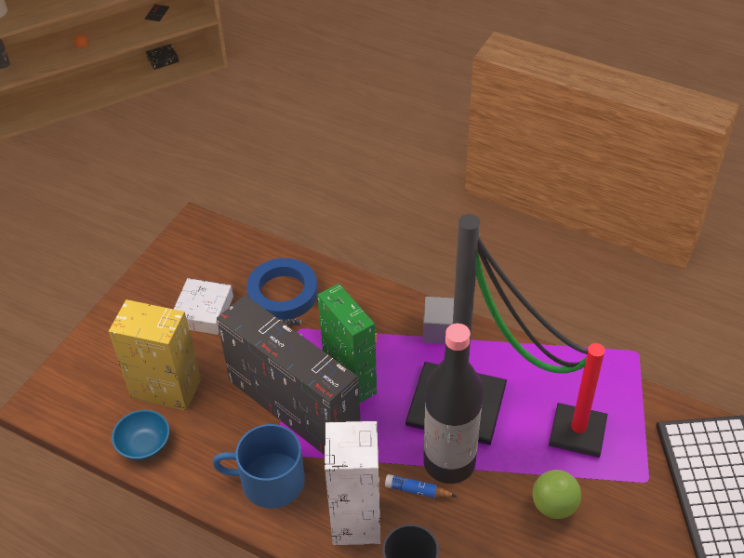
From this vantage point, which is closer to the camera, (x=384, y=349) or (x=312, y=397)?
(x=312, y=397)

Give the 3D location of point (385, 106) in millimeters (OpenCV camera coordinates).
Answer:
(43, -552, 3403)

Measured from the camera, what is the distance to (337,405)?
1453 millimetres

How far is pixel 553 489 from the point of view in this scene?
144.1 centimetres

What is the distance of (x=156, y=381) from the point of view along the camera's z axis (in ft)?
5.162

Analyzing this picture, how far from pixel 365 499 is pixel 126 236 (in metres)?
1.861

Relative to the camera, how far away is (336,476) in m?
1.326

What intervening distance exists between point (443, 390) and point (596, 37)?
8.308ft

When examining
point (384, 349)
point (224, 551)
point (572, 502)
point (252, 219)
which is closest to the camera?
point (572, 502)

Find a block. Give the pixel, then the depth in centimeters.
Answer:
(437, 319), 165.2 centimeters

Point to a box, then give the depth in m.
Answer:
[286, 372], 1.470 m

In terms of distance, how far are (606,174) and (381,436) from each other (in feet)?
4.830

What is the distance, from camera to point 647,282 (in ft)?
9.496

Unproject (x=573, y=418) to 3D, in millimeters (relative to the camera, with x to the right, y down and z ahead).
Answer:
(293, 202, 1547)

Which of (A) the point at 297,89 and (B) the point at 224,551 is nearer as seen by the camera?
(B) the point at 224,551

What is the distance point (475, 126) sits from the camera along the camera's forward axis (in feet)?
9.608

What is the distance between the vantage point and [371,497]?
4.481 feet

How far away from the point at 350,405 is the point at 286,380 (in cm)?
9.5

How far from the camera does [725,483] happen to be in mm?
1495
